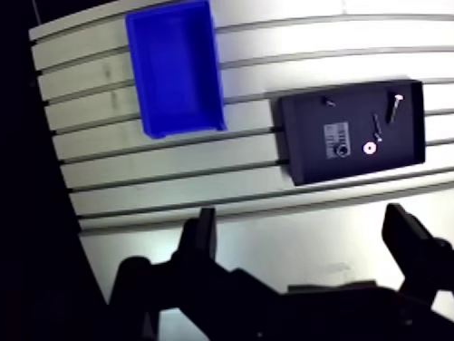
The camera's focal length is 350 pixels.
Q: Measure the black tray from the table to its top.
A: 1.2 in
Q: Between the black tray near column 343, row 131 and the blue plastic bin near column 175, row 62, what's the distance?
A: 10.1 in
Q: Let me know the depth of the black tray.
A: 19.1 in
